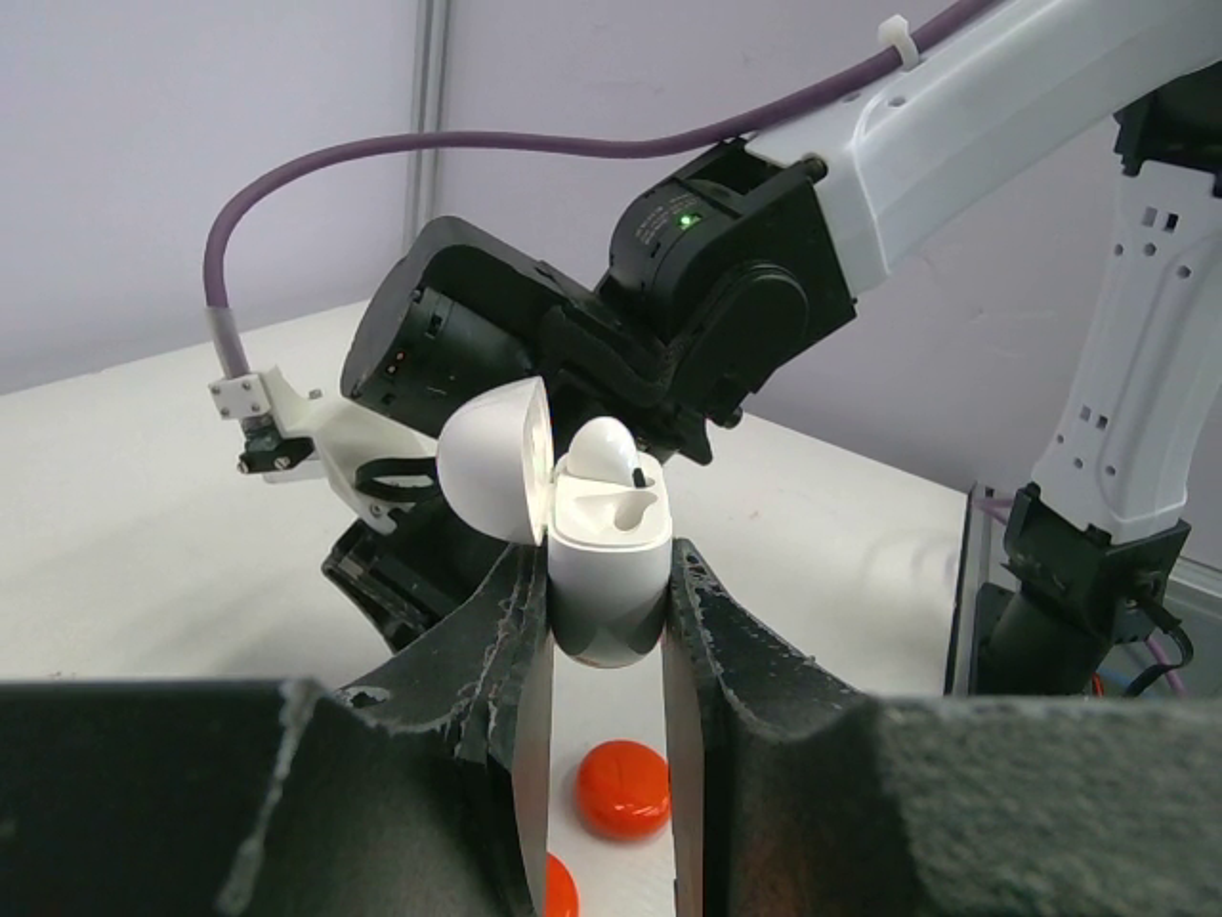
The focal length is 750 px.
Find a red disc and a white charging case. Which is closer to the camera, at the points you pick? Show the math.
Red disc: at (621, 774), depth ≈ 35.5 cm
White charging case: at (608, 533), depth ≈ 11.8 cm
Compare the depths: 11.8 < 35.5
Answer: white charging case
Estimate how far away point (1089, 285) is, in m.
0.68
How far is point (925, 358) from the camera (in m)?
0.76
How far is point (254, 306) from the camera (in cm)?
77.7
